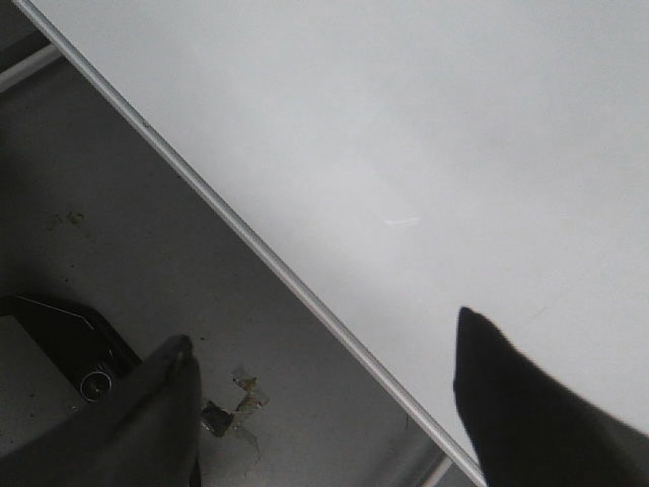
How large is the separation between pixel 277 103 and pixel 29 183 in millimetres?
987

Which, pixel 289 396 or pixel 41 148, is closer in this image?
pixel 289 396

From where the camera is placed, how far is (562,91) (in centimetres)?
28.6

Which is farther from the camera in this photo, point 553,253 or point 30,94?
point 30,94

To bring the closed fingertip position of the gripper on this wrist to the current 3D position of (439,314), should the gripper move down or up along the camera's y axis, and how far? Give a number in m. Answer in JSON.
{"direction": "down", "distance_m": 0.033}

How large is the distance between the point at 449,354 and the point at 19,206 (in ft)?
3.544

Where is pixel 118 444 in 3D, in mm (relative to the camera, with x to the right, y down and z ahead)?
(-30, 31, 73)

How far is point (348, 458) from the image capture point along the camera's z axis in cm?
109.0

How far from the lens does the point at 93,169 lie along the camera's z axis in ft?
3.899

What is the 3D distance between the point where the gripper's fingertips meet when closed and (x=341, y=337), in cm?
34.6

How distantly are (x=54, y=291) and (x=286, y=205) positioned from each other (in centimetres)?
86.1

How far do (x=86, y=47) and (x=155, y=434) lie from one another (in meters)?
0.492

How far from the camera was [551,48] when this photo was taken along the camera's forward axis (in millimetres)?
280

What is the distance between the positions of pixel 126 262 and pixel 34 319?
0.238 meters

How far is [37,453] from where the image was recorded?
0.225ft

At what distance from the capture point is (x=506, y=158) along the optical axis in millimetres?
318

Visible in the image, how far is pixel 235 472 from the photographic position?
103.6cm

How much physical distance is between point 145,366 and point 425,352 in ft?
1.151

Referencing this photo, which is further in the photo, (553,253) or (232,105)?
(232,105)

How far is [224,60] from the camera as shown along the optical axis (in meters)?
0.405

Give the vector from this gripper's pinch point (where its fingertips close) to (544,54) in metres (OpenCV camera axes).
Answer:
(0.122, -0.132, 0.167)

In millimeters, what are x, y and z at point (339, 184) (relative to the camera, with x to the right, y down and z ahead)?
(14, -38, 395)

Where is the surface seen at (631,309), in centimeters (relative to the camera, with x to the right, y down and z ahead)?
(19.2, 4.8, 31.3)

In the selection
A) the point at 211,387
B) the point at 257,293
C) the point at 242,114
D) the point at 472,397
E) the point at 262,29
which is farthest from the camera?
the point at 257,293

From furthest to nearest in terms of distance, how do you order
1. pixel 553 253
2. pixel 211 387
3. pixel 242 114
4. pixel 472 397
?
pixel 211 387 → pixel 242 114 → pixel 553 253 → pixel 472 397

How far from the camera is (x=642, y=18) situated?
0.252 metres

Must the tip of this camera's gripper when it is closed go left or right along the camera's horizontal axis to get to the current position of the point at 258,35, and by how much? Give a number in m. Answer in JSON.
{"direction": "left", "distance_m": 0.051}
